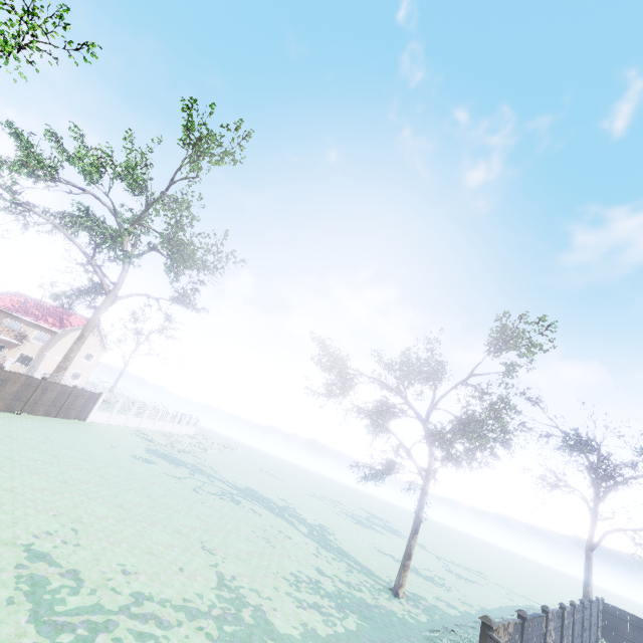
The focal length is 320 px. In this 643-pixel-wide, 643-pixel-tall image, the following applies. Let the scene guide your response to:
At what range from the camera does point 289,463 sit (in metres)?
77.1

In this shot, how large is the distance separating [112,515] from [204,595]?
5.05m

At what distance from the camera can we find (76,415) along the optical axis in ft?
85.1

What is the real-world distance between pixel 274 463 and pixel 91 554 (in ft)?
185

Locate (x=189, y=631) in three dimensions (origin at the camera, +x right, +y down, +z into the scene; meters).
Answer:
(-3.01, 7.06, 7.33)

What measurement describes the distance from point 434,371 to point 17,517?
18233 mm

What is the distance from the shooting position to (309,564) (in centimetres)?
1491

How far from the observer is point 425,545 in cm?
3541

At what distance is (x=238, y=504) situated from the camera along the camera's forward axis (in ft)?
65.6

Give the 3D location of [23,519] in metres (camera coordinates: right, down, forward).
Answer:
(-8.45, 5.63, 9.12)

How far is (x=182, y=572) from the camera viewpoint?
9.70 metres

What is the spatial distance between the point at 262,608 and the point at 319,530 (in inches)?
562

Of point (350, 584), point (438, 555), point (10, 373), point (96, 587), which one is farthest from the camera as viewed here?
point (438, 555)

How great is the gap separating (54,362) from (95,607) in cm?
4505

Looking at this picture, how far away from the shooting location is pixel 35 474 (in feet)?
41.0

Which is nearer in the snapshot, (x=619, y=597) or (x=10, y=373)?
(x=10, y=373)

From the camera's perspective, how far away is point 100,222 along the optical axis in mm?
30750

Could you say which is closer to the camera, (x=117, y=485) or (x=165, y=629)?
(x=165, y=629)

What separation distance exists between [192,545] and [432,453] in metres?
12.8

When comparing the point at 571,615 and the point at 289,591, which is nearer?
the point at 289,591

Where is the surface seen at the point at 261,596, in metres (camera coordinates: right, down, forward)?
(-1.89, 8.67, 10.14)

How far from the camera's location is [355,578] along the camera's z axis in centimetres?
1567

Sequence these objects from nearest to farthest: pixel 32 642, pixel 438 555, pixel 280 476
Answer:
pixel 32 642, pixel 438 555, pixel 280 476
